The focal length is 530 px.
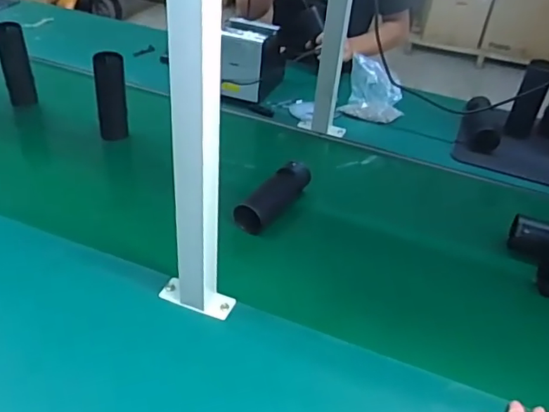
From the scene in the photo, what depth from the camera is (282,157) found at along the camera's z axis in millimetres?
1268

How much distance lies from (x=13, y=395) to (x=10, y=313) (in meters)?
0.114

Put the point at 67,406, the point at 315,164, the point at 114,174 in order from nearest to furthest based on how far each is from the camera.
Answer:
the point at 67,406, the point at 114,174, the point at 315,164

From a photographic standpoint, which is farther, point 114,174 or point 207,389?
point 114,174

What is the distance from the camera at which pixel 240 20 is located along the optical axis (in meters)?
1.282

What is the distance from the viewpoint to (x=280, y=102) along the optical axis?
1260 mm

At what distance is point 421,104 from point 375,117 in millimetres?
111

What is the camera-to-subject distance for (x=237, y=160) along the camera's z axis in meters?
1.336

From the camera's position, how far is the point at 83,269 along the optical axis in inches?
29.87

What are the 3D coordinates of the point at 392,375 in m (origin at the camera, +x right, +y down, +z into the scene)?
(0.141, 0.203, 0.628)

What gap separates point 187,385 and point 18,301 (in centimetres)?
27.6

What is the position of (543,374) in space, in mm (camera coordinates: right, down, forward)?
(428, 268, 837)

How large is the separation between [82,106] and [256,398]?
773 mm

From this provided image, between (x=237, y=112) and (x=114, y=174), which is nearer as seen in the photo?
(x=114, y=174)

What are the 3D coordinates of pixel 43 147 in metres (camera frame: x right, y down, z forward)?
(-0.537, -0.137, 1.224)

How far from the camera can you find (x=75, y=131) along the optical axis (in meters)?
1.159

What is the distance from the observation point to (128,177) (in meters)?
1.128

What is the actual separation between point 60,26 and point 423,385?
1414 millimetres

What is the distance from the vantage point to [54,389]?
66.2cm

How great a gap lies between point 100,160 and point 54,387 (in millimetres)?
574

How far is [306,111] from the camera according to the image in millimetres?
1193

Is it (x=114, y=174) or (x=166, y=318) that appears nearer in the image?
(x=166, y=318)

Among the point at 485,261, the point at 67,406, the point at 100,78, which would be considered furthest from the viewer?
the point at 100,78
